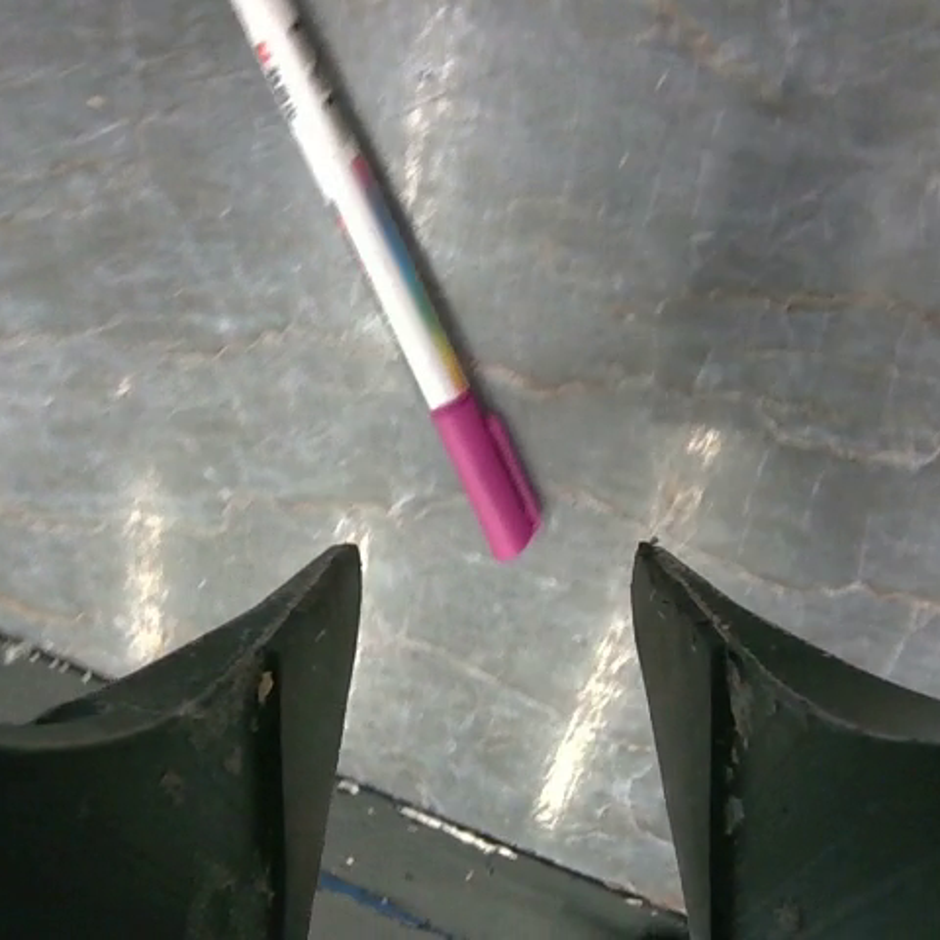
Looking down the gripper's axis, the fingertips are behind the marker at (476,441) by 1.6 in.
